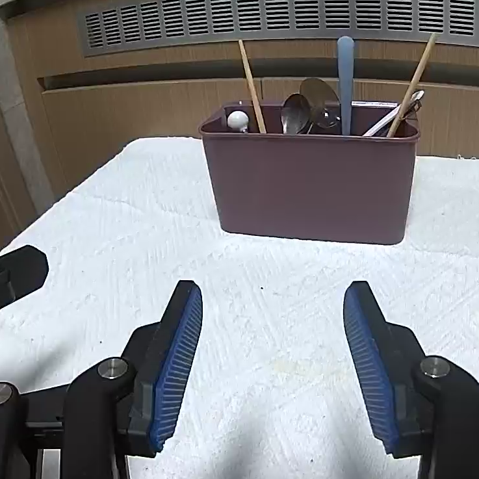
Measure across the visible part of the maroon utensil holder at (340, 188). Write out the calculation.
Physical size ≈ 17.7 cm
Opposite edges: (207, 163), (411, 182)
Apparent size = √((411 - 207)² + (182 - 163)²) = 205 px
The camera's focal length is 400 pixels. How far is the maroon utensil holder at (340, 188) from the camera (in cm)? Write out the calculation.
Depth = focal length · physical size / apparent size = 400 · 17.7 / 205 = 34.5 cm
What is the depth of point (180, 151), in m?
0.565
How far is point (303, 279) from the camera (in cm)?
32.4
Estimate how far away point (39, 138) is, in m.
0.712
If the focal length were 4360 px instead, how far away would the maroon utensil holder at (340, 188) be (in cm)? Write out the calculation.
Depth = focal length · physical size / apparent size = 4360 · 17.7 / 205 = 376.4 cm
